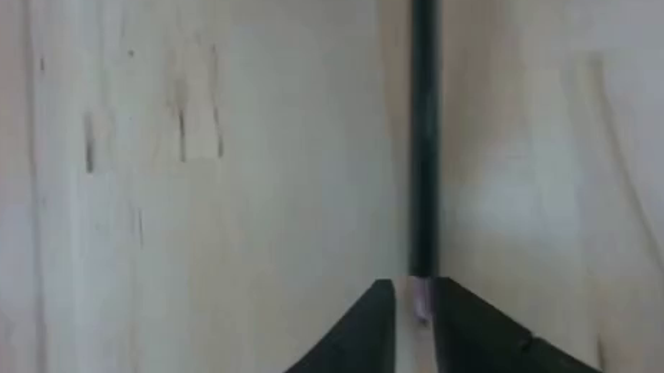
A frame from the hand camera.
Operator: Is pixel (x=495, y=339) in excess of 100mm from the lens?
Robot: no
Operator: How far back from the lens is pixel (x=135, y=362)? Report lengths in millimetres. Roughly is fine. Digits only.
Robot: 124
Operator: Say the depth of pixel (x=183, y=102). Report lengths in millimetres. Roughly is fine. Digits only.
Robot: 132
Operator: Is it more than 60mm from the camera to pixel (x=391, y=255)?
Robot: yes
Operator: Calculate the distance from pixel (x=183, y=102) to pixel (x=391, y=255). Report lengths in millimetres. Roughly is fine. Digits only.
Robot: 70
Operator: the depth at pixel (x=92, y=39)? Report lengths in millimetres. Roughly is fine. Digits only.
Robot: 141
Operator: Can you tell how far pixel (x=329, y=216) is from the camera? Report lengths in millimetres. Roughly is fine. Digits only.
Robot: 120
Operator: Report the depth value at pixel (x=431, y=250). Report lengths in millimetres. Roughly is fine. Digits only.
Robot: 114
